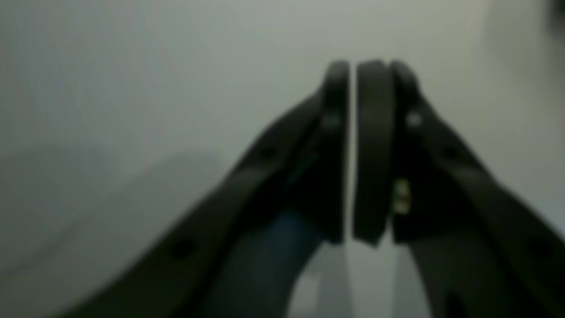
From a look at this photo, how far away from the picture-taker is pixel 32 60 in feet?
0.626

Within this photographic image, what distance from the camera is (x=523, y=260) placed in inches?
2.29

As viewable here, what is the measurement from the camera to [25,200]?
19.9cm

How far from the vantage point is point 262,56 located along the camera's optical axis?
0.615 feet

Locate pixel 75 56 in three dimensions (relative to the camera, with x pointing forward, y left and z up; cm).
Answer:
(19.0, 8.2, 4.2)

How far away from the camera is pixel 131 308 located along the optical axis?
0.060 metres

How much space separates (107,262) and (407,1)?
17.0 cm

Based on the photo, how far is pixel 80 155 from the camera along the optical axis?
0.649 ft

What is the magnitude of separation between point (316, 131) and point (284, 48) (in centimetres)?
10.1

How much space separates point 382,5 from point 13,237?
0.591 feet

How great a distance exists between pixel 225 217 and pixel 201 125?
124 mm

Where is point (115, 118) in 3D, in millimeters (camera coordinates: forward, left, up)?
(193, 67, 18)

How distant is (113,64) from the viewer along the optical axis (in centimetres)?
19.0

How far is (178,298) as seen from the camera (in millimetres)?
61

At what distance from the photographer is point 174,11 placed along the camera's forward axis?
0.606ft

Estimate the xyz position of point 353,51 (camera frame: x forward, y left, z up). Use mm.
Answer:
(181, -31, 46)

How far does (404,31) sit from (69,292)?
0.181 meters

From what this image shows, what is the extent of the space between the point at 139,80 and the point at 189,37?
0.027 metres
